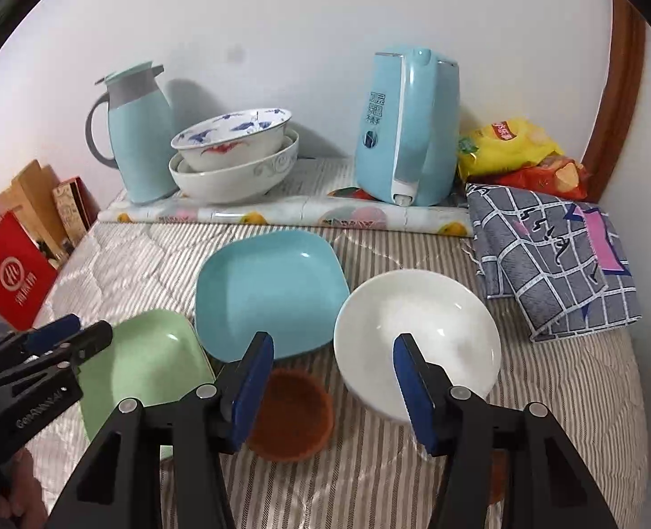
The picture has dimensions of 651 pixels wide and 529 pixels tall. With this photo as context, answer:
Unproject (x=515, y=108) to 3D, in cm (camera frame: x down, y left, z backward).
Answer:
(-27.5, -32.8, -34.1)

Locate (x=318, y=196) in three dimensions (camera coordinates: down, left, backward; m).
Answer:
(-0.092, 0.010, -0.367)

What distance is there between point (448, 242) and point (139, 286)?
389mm

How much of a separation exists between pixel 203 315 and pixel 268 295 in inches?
2.70

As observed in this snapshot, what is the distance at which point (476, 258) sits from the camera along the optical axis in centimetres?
28.5

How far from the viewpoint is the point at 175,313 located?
0.224 m

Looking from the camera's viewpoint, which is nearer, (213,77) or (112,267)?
(112,267)

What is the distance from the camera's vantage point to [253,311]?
0.260m

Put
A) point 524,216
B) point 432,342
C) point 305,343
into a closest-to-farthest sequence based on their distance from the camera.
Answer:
point 432,342, point 305,343, point 524,216

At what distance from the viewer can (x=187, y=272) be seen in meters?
0.302

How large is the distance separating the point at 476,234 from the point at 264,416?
28.3 centimetres

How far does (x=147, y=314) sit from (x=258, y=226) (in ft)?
0.576

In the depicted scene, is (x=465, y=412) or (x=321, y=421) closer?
(x=465, y=412)

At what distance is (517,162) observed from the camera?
0.308m

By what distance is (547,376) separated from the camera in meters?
0.191

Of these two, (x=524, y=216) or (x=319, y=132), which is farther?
(x=319, y=132)

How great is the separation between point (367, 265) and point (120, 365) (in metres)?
0.284

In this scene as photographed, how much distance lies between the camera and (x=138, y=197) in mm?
392

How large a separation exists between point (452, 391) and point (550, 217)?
308mm

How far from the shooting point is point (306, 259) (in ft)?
0.955

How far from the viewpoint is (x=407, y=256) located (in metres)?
0.302

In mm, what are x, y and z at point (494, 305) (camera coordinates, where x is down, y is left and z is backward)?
(43, -180, -252)

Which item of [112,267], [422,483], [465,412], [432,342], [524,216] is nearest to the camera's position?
[465,412]
